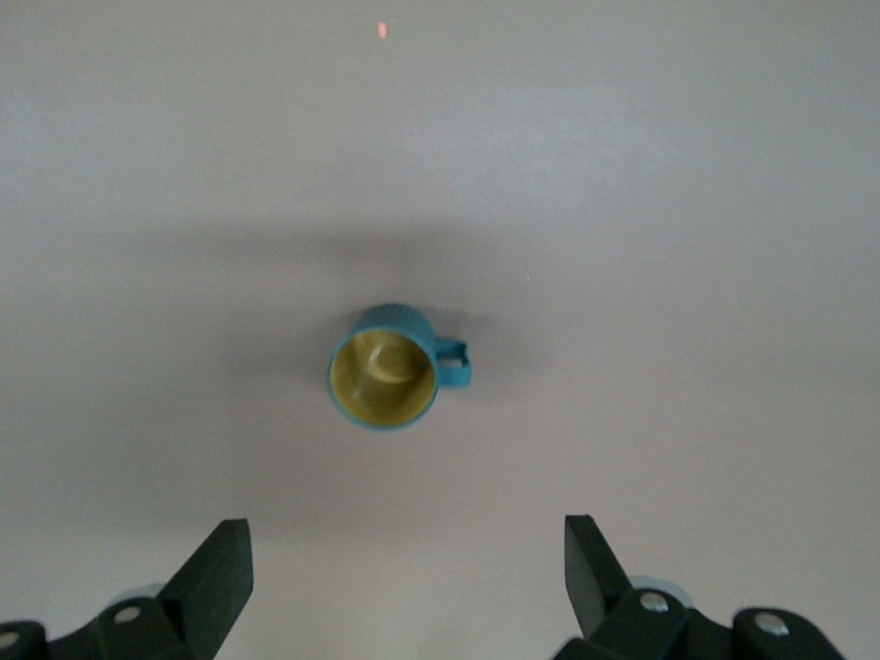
- fingertips → the cup handle seen at (454, 374): 0.275 m.
